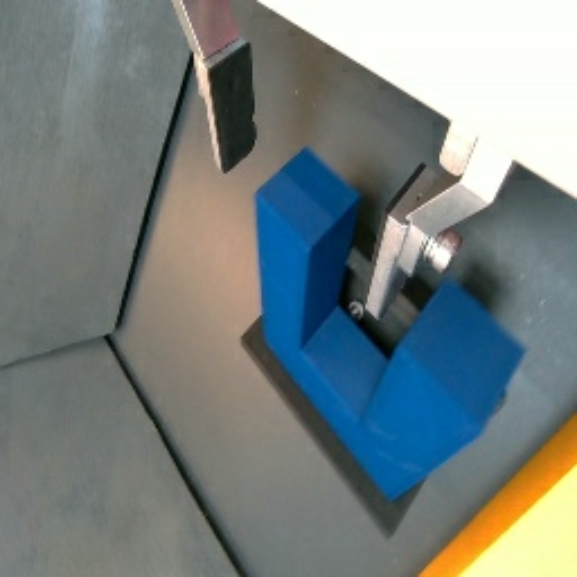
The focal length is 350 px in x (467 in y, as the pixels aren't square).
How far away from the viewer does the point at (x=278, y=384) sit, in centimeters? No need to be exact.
21 centimeters
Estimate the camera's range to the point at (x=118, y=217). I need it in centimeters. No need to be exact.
31 centimeters
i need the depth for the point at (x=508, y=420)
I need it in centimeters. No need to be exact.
18 centimeters
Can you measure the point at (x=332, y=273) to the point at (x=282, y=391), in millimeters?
74 millimeters
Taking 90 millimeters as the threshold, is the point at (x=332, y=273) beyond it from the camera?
yep
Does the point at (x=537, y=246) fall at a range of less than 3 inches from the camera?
nope
